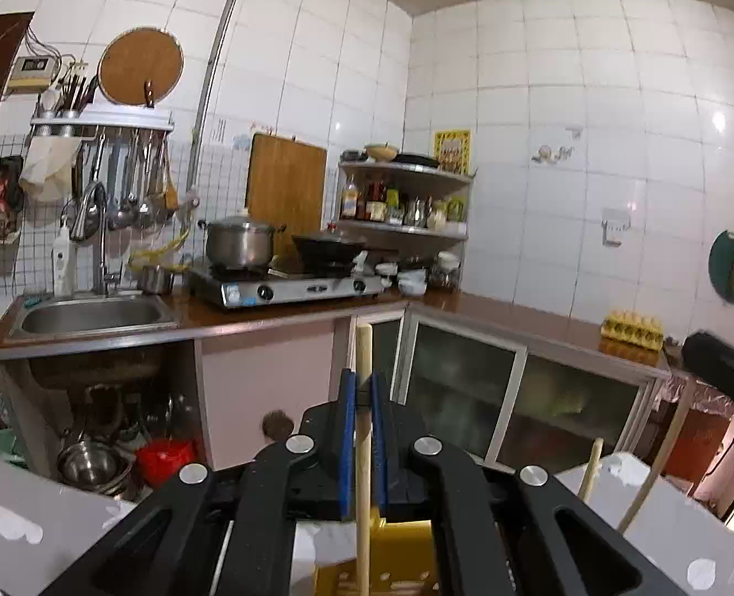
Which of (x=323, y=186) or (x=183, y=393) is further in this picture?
(x=323, y=186)

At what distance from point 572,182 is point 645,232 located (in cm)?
45.5

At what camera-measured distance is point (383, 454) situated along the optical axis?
0.255ft

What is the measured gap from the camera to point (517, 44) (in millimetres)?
1462

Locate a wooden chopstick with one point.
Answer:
(363, 474)

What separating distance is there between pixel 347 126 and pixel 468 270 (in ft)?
3.49

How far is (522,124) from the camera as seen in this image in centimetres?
155.5

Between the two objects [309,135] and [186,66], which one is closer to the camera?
[186,66]

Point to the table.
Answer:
(4,513)

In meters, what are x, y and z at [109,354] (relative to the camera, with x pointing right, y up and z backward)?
(-0.677, -0.150, -0.704)

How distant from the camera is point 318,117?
5.252ft

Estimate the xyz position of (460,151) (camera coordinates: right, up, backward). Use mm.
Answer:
(553, 862, -1837)

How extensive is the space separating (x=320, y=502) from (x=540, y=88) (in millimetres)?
2057

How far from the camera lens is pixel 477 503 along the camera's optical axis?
5.8 cm

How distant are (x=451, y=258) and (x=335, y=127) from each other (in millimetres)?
964

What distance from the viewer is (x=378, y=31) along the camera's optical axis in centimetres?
172.7

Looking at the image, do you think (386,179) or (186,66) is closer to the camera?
(186,66)

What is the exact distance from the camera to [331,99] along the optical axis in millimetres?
1625

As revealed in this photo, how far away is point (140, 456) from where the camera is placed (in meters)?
0.85
